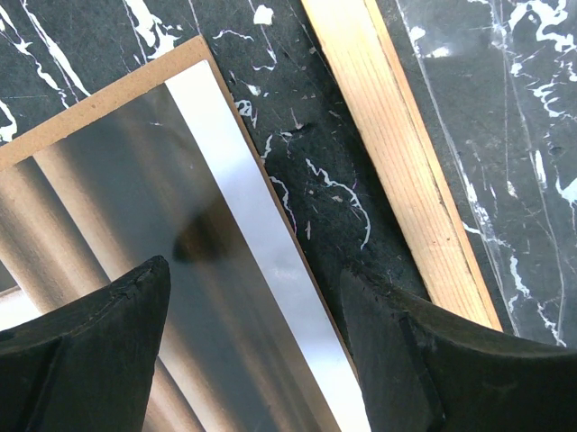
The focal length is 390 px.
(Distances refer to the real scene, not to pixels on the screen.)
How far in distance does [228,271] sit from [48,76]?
0.329 feet

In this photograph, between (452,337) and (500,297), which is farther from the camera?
(500,297)

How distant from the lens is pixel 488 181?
0.137m

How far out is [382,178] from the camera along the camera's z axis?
0.119 metres

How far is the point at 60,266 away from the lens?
161mm

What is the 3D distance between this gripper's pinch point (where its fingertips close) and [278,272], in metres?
0.010

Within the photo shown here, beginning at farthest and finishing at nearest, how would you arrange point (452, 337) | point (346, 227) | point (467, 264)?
point (346, 227), point (467, 264), point (452, 337)

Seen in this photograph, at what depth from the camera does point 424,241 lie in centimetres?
12.5

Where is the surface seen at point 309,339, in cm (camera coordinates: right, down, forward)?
(0.9, 5.1, 16.1)

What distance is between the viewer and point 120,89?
13.4 centimetres

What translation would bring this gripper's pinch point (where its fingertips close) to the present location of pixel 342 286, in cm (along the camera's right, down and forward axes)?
(3.4, 0.8, 0.1)

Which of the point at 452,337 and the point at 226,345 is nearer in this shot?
the point at 452,337

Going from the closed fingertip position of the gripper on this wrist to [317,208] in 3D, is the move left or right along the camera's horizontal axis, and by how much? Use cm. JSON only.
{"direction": "right", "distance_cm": 2.4}

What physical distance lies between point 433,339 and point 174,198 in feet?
0.338

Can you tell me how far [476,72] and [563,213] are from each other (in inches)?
2.26

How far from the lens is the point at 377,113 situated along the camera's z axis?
113 millimetres

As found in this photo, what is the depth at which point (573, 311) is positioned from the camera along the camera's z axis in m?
0.150

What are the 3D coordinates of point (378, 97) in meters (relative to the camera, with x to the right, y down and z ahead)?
(0.025, -0.033, 0.112)

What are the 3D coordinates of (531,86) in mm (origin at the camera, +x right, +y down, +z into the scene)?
(75, -40, 126)

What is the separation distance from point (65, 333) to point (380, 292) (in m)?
0.078

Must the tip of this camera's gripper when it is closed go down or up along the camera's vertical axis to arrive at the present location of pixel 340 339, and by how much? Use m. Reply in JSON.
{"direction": "down", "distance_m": 0.032}

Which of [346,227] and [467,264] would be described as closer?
[467,264]

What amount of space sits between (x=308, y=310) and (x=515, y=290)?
0.251 ft

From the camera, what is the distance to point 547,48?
12.2 centimetres

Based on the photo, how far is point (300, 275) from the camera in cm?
15.0

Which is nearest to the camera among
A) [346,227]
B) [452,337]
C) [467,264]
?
[452,337]
